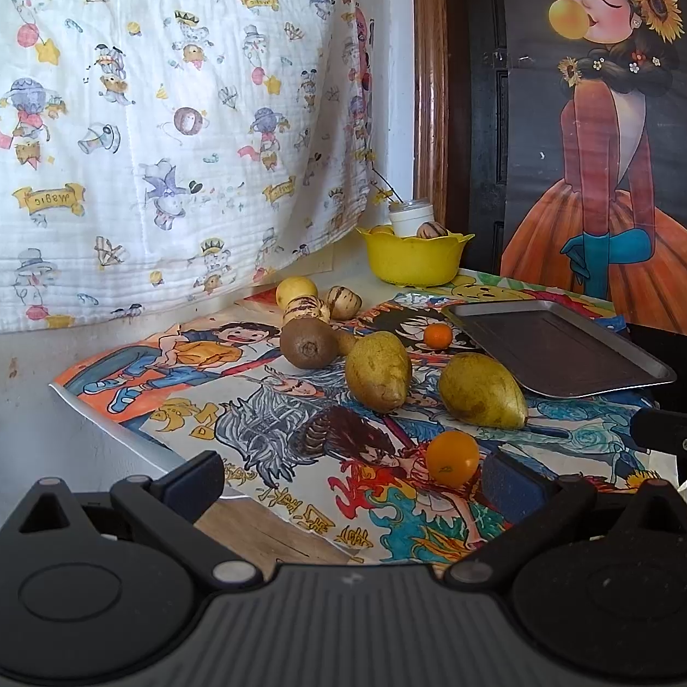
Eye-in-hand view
Estimate the brown round fruit at x=308, y=341's real width, not how big it looks in the image.
A. 0.053 metres
B. 0.085 metres
C. 0.137 metres
D. 0.221 metres
=> A. 0.053 metres
Which one's nearer, the brown round fruit at x=308, y=341 or the yellow round fruit at x=299, y=282?
A. the brown round fruit
B. the yellow round fruit
=> A. the brown round fruit
Give the depth of the printed cloth at x=120, y=146 relative to the camera.
A. 0.209 metres
B. 0.307 metres
=> B. 0.307 metres
